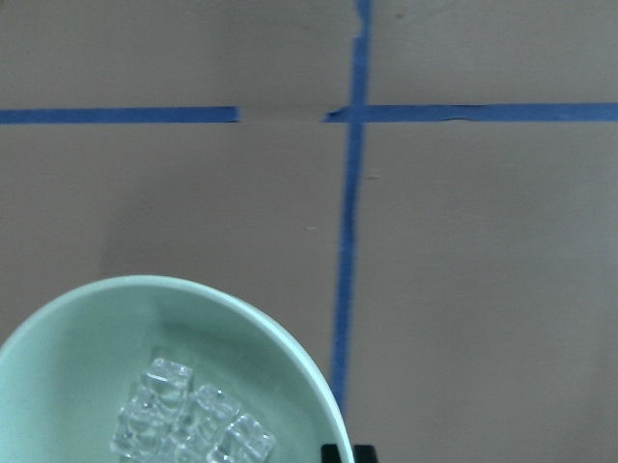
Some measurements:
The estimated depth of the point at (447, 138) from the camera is 10 inches.
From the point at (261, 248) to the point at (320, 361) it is 3 inches.
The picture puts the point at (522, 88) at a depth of 10 inches.
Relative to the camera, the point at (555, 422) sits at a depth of 10 inches.
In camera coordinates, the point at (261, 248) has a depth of 11 inches.
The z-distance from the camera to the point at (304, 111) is 11 inches.
